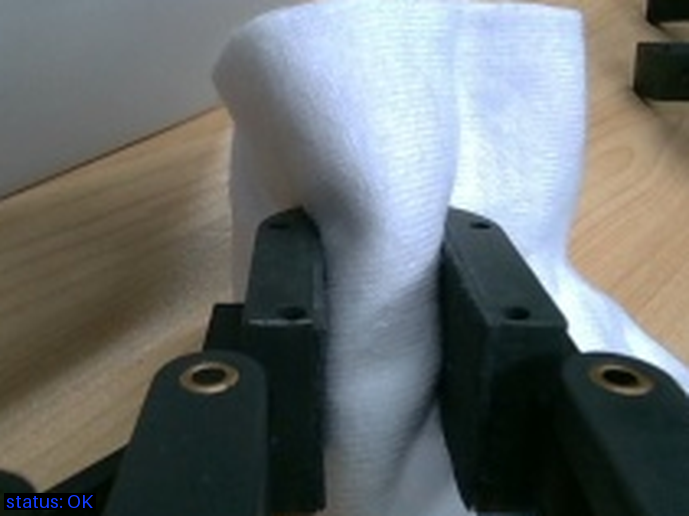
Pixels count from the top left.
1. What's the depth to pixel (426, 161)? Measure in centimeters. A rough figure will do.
10cm
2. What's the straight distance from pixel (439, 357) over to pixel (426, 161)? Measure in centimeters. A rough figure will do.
3cm
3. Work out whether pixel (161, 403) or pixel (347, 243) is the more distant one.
Pixel (347, 243)
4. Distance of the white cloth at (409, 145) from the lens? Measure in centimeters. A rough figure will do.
10cm
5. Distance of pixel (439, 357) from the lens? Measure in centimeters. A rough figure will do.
10cm
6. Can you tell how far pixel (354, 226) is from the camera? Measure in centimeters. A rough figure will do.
9cm
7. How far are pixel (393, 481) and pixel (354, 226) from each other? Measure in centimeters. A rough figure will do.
3cm
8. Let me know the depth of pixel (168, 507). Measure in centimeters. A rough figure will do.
6cm
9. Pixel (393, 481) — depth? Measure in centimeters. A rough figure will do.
10cm
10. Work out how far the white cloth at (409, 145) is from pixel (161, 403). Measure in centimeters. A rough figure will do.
5cm
